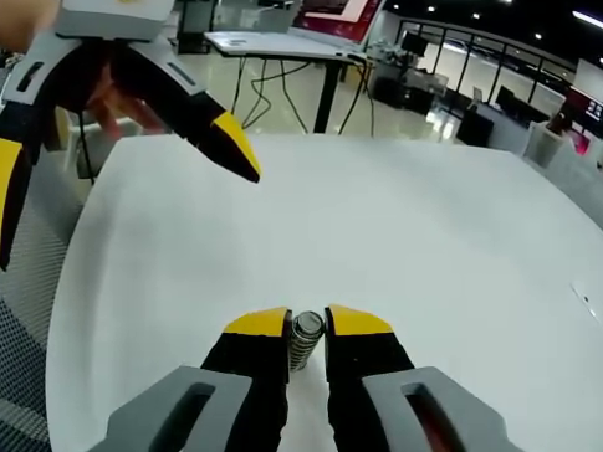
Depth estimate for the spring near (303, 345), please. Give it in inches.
4.8 inches
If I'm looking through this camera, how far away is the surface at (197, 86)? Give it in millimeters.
150 millimeters
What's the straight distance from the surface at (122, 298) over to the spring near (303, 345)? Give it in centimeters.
13.4 centimeters
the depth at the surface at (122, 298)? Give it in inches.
6.1 inches
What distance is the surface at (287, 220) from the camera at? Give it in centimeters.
25.7 centimeters
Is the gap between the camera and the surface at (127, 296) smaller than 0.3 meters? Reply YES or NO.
YES
